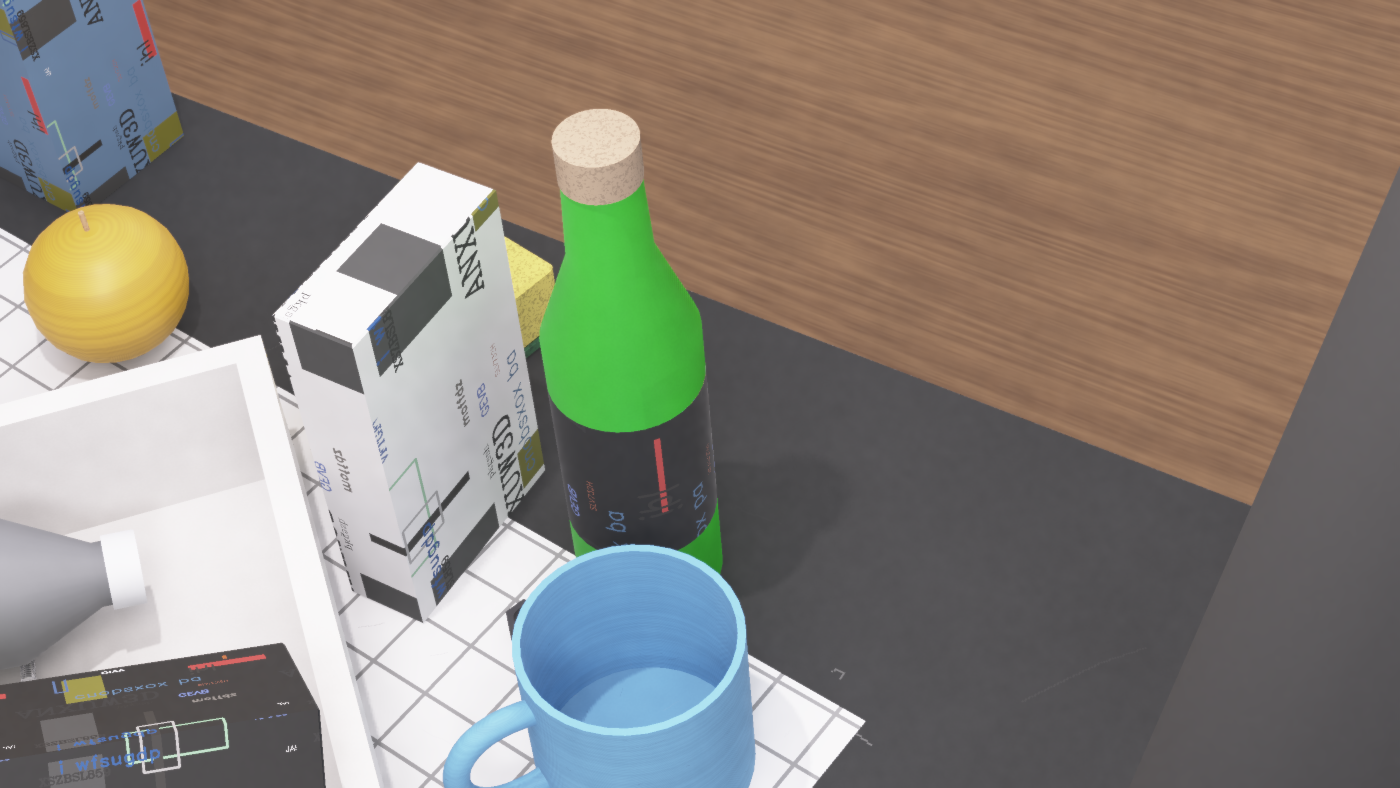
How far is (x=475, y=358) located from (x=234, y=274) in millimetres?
232

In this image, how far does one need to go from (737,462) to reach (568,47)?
132.8 centimetres

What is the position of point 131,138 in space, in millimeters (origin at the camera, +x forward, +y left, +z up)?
(1093, 279, 125)

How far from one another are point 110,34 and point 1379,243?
2.603 ft

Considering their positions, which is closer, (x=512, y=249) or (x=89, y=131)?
(x=512, y=249)

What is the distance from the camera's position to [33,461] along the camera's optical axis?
91.2 centimetres

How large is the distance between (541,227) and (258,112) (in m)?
0.34

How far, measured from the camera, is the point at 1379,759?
1.364ft

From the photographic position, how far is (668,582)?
2.745 feet

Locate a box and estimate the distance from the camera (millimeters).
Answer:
[415,388], 835 millimeters

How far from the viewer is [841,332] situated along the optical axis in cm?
193.2

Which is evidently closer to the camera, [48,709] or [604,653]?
[48,709]

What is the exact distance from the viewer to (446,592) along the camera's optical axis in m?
0.92

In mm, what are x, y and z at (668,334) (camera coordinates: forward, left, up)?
(798, 11, 21)

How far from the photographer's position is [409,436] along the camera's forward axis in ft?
2.77

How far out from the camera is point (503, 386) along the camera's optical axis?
89.7 cm

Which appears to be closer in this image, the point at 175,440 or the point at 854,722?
the point at 854,722

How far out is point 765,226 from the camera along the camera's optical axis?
2.03 metres
